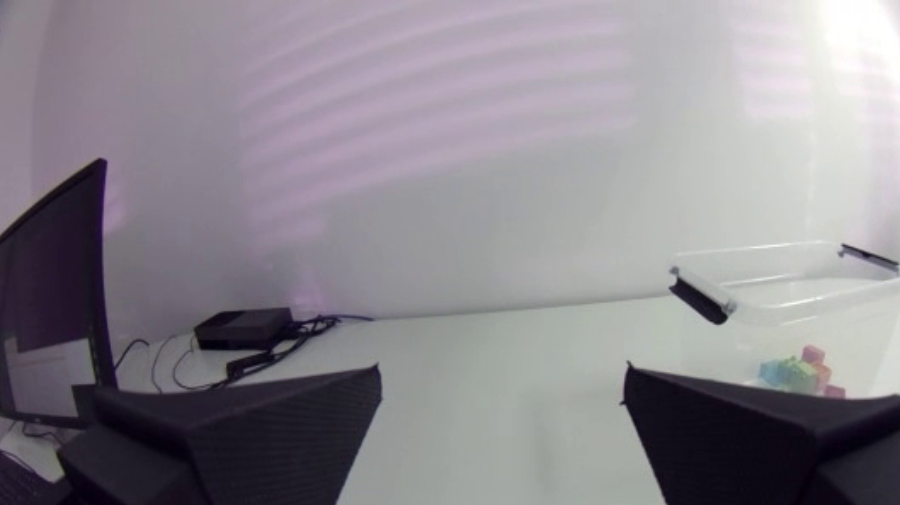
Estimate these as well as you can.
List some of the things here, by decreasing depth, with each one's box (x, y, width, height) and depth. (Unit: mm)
1. black power adapter box: [194, 308, 99, 42], 684 mm
2. colorful toy block: [759, 360, 24, 28], 295 mm
3. colorful toy block: [783, 357, 34, 37], 281 mm

